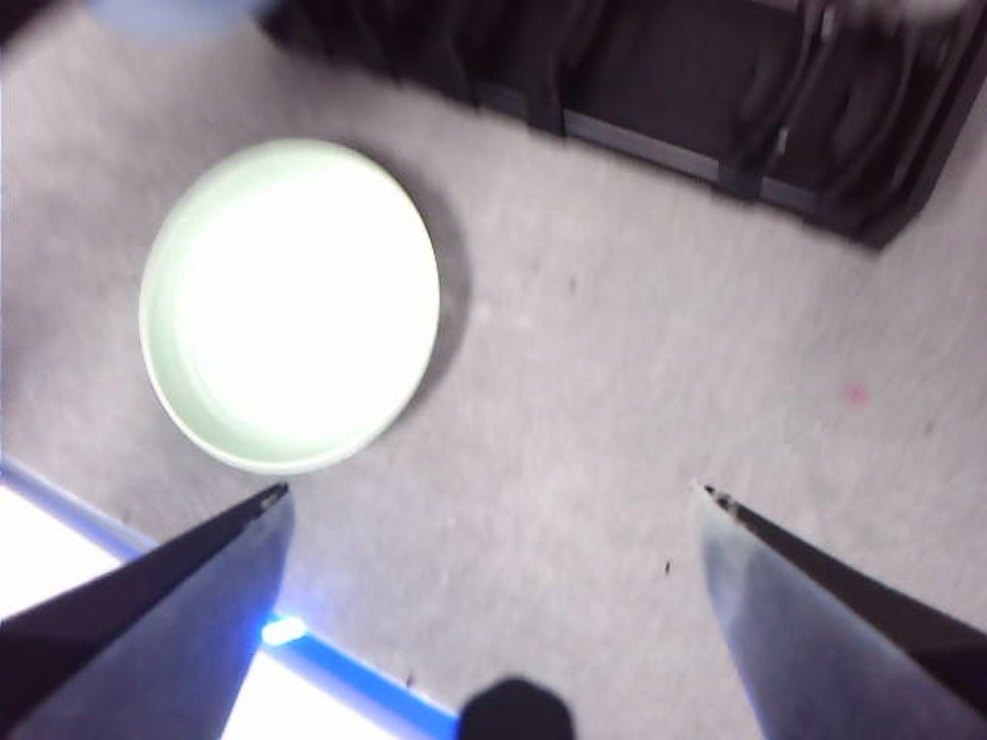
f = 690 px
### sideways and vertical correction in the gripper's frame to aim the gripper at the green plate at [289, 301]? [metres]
Left 0.138 metres and down 0.049 metres.

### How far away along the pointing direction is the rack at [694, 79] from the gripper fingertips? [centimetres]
30.4 centimetres.

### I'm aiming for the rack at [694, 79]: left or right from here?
Right.

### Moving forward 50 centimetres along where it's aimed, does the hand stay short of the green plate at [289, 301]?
Nope.

